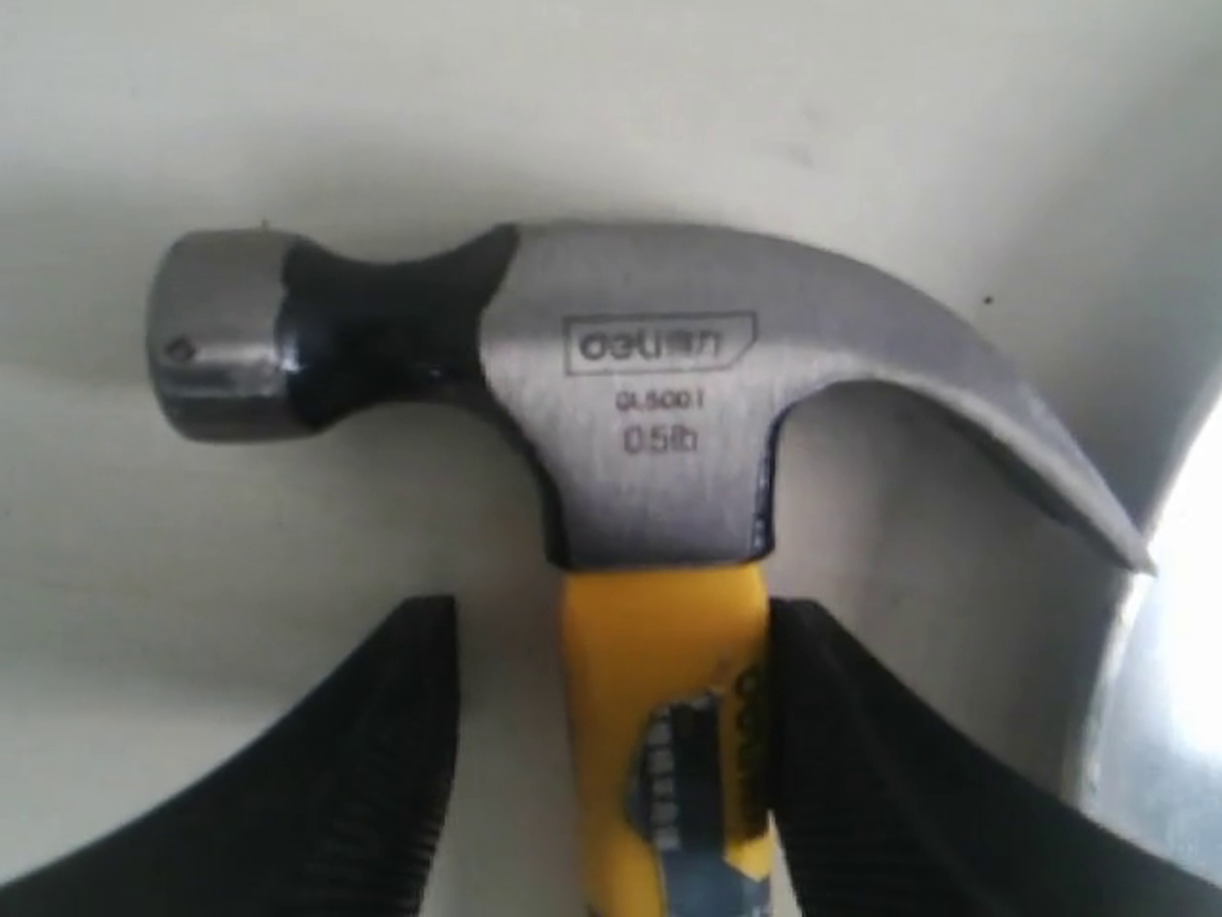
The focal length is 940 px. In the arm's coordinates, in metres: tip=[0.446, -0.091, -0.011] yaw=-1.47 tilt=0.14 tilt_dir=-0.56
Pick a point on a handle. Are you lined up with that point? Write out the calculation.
Handle: pixel (663, 644)
Going straight down, the gripper lands at: (621, 666)
Gap right in the image ≈ 0.004 m
Gap up in the image ≈ 0.009 m
Image right, in the arm's axes = (cos(yaw), sin(yaw)) = (cos(-1.47), sin(-1.47)) = (0.101, -0.995)
Image up, in the arm's axes = (-sin(yaw), cos(yaw)) = (0.995, 0.101)
Move = gap right × image right + gap up × image up = 0.004 × (0.101, -0.995) + 0.009 × (0.995, 0.101) = (0.009, -0.003) m
Goal = tip + move = (0.446, -0.091) + (0.009, -0.003) = (0.455, -0.094) m
Distance to move = √(0.009² + (-0.003)²) = 0.009 m
Lined up (within 0.02 m)? 0.009 < 0.02, so yes
